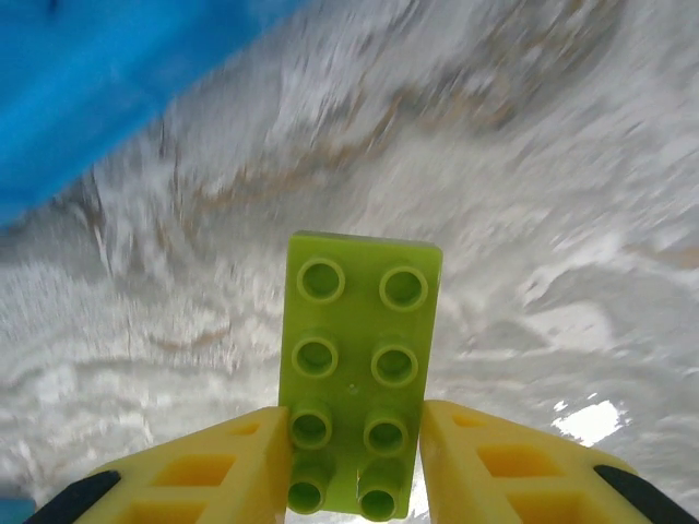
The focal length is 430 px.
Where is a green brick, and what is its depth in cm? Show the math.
Location: (360, 302)
Opposite edges: (281, 370), (425, 384)
Apparent size = √((425 - 281)² + (384 - 370)²) = 145 px
Real size ≈ 3.1 cm
Depth = focal length · real size / apparent size = 430 · 3.1 / 145 = 9.2 cm
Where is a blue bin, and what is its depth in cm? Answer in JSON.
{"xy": [93, 68], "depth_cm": 13.7}
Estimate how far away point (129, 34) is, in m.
0.134
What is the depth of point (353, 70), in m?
0.180
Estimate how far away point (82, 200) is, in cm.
19.9
